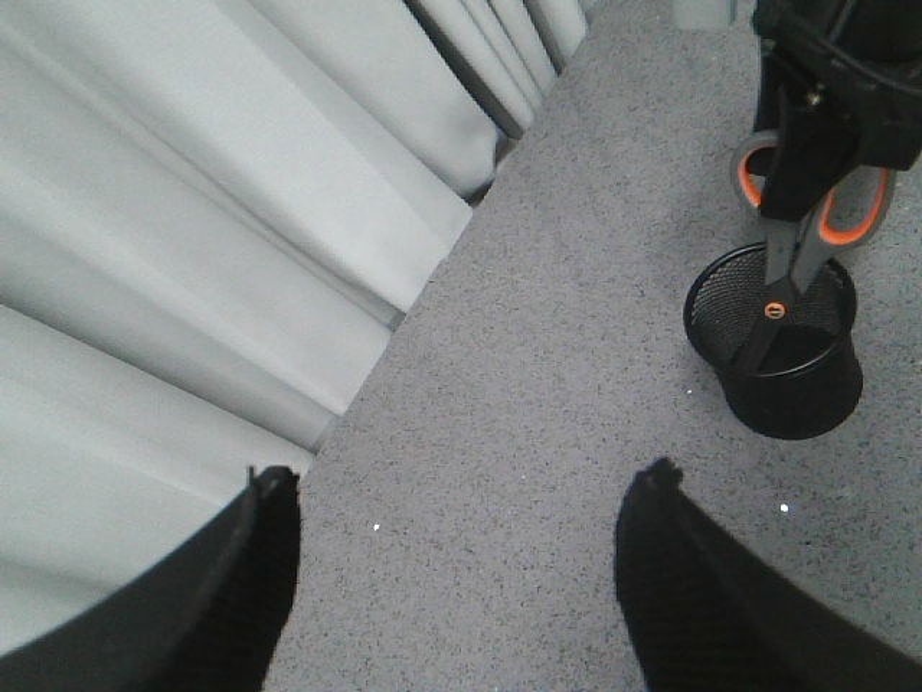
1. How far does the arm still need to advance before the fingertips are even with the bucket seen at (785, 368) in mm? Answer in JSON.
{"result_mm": 245}
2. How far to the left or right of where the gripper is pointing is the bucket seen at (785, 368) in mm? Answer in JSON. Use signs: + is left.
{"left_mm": -175}
